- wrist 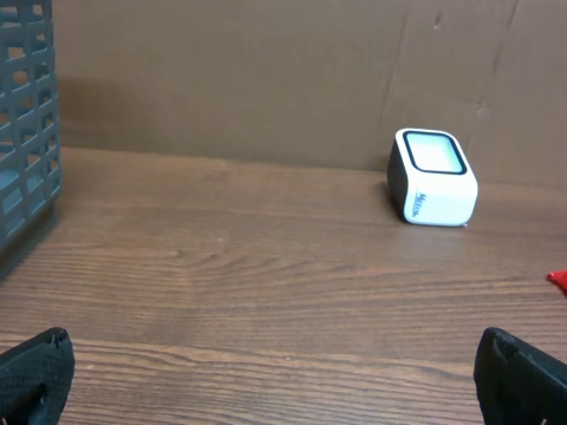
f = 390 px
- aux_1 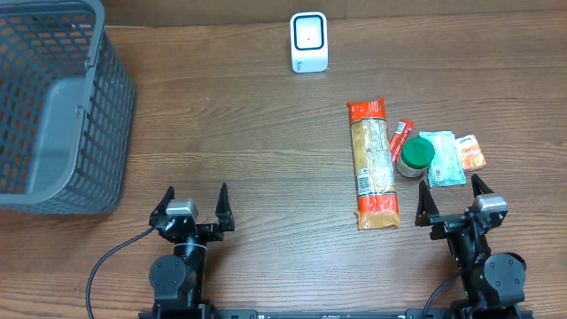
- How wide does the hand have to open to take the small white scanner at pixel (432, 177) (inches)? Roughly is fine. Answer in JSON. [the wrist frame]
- {"estimate_in": 4}
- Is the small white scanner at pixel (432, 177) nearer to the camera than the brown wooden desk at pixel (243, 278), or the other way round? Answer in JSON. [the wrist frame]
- {"estimate": "brown wooden desk"}
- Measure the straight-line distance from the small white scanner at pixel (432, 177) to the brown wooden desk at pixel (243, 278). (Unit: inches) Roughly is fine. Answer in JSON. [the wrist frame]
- {"estimate_in": 10}
